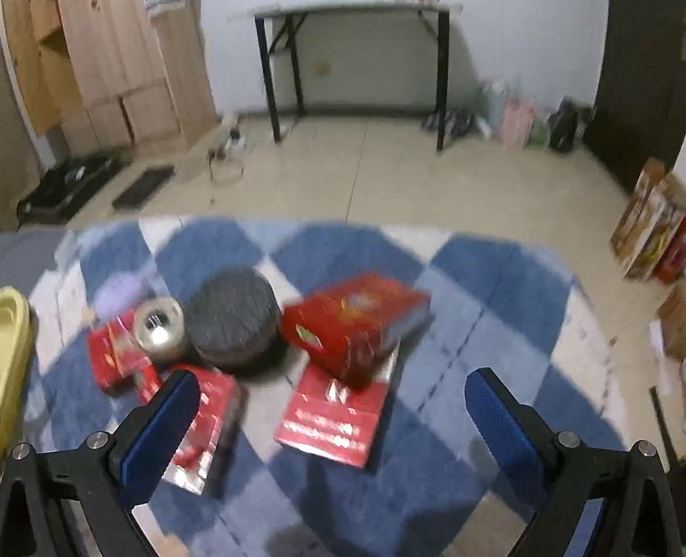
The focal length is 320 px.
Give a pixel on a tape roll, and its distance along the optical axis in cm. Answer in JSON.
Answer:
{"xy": [159, 327], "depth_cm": 22.0}

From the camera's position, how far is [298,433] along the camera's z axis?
176mm

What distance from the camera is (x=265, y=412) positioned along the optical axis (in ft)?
0.744

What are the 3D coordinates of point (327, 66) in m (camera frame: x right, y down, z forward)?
(-0.078, -1.211, 1.573)

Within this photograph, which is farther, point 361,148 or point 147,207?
point 361,148

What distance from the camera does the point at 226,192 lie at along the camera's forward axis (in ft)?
4.134

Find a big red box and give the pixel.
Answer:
[354,326]

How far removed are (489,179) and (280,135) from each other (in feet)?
3.554

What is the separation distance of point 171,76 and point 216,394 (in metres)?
1.793

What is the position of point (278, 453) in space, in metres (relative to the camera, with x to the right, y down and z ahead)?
(-0.045, 0.125, 0.206)

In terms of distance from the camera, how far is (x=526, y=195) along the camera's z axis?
47.28 inches

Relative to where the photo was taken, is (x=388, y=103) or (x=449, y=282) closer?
(x=449, y=282)

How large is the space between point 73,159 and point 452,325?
2406mm

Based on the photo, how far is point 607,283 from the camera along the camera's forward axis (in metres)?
0.883

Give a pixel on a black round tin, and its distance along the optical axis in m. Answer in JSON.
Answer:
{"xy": [233, 320], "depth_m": 0.219}

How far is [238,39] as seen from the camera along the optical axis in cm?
146.0

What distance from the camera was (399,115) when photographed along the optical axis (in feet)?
5.694

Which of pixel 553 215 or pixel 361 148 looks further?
pixel 361 148

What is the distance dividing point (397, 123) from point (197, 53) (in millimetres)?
1282

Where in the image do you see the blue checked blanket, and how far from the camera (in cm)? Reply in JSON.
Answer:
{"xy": [485, 297], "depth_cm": 26.9}

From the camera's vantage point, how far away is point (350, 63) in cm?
154.5
